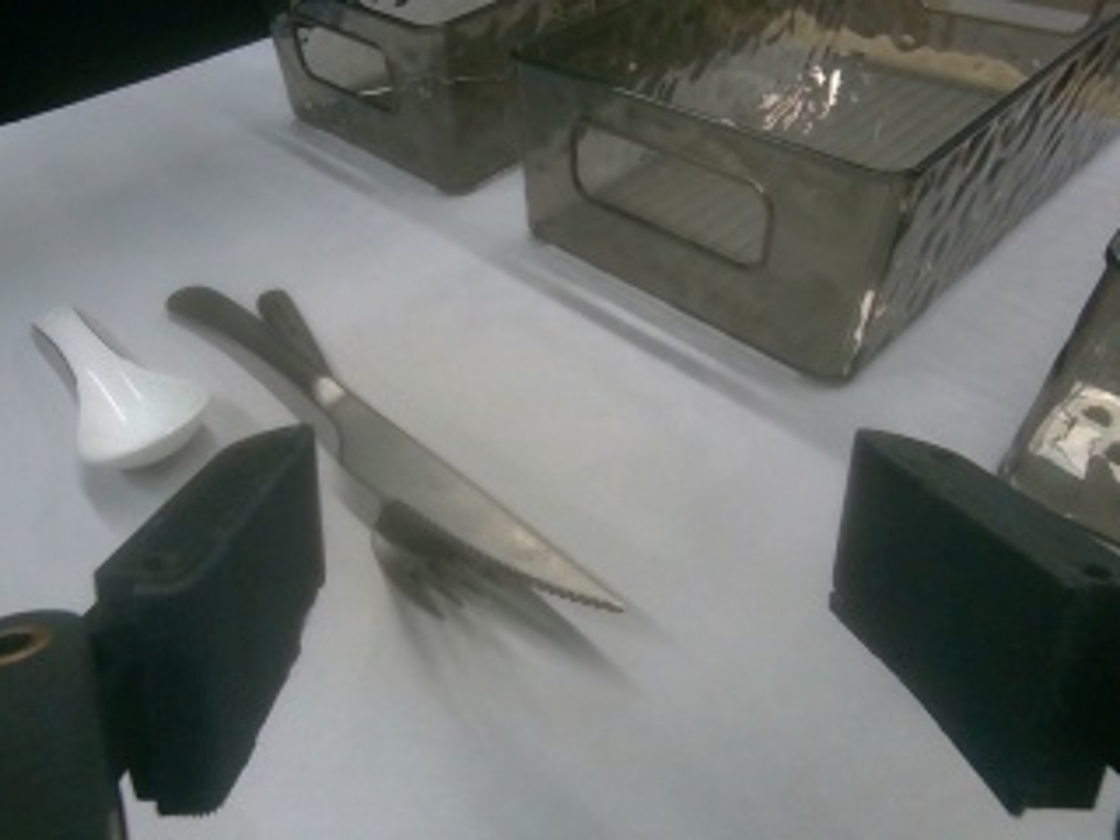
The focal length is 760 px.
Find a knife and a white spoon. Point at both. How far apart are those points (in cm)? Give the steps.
Knife: at (425, 495), depth ≈ 23.2 cm
White spoon: at (141, 407), depth ≈ 25.4 cm
Difference in the image plane ≈ 10.1 cm
Depth difference = 25.4 - 23.2 = 2.2 cm
Total distance = sqrt(difference in the image plane^2 + depth difference^2) = sqrt(10.1^2 + 2.2^2) = 10.3 cm
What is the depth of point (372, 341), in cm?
28.7
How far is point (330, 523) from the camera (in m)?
0.228
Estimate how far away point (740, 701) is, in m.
0.181
